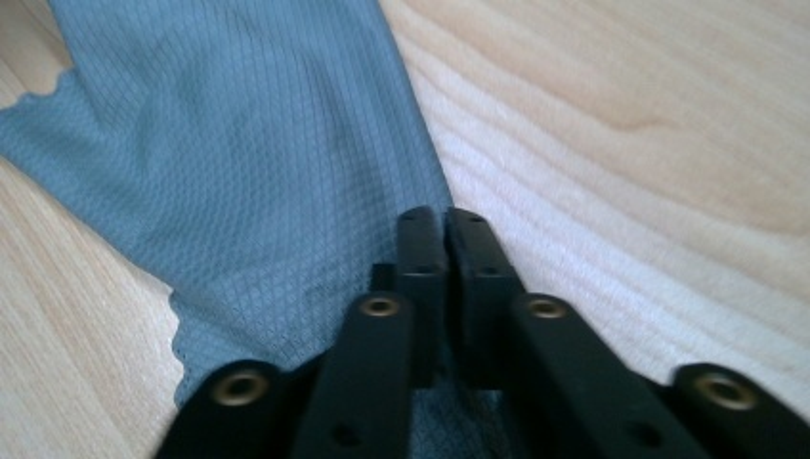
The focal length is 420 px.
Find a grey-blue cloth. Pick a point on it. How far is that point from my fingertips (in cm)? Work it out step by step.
Where the fingertips would meet: at (437, 253), depth: about 11.2 cm
Grey-blue cloth: at (226, 138), depth: about 11.9 cm
Ahead = object depth - fingertip depth = 11.9 - 11.2 = 0.7 cm
Right of the fingertips: about -6.0 cm
Down from the fingertips: about -3.3 cm
Straight-line distance = sqrt(ahead^2 + right^2 + down^2) = sqrt(0.7^2 + (-6.0)^2 + (-3.3)^2) = 6.9 cm
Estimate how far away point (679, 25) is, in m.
0.144
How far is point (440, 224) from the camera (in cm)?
10.4
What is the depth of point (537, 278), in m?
0.116
